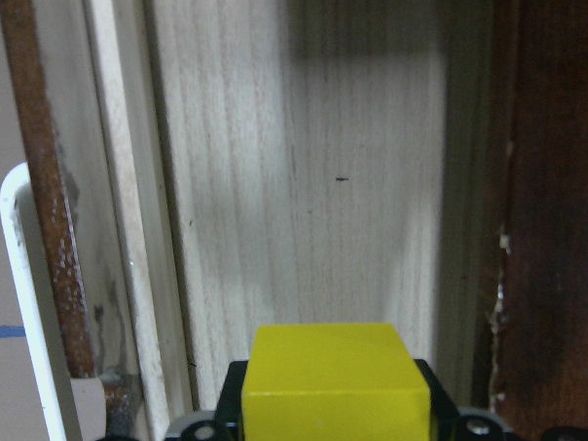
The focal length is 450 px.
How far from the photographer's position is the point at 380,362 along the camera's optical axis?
0.13 meters

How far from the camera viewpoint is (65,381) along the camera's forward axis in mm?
188

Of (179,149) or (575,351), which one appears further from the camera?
(179,149)

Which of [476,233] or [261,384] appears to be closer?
[261,384]

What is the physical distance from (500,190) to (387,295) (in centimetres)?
10.8

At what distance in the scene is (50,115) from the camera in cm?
11.9

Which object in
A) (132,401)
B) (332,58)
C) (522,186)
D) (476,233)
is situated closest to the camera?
(522,186)

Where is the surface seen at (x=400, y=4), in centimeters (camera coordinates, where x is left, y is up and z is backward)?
(-4.3, 8.8, -18.4)

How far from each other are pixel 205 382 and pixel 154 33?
15.8cm

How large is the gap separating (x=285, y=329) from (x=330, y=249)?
0.05 m

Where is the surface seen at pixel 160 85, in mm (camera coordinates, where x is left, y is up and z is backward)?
(55, 55, -185)

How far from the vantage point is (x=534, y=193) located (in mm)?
115

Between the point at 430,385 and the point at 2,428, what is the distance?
36.6cm

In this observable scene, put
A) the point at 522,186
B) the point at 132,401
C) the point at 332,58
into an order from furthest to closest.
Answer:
1. the point at 332,58
2. the point at 132,401
3. the point at 522,186

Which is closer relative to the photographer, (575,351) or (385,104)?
(575,351)

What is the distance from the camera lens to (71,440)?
19.2cm

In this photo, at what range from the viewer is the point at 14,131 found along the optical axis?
30.2 cm

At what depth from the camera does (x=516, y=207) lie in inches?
4.55

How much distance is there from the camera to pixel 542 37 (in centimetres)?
10.7

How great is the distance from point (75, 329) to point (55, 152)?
0.05m

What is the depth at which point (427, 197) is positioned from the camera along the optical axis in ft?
0.67

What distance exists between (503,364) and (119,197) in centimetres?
13.2

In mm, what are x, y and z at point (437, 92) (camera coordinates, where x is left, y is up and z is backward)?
(-61, 54, -193)
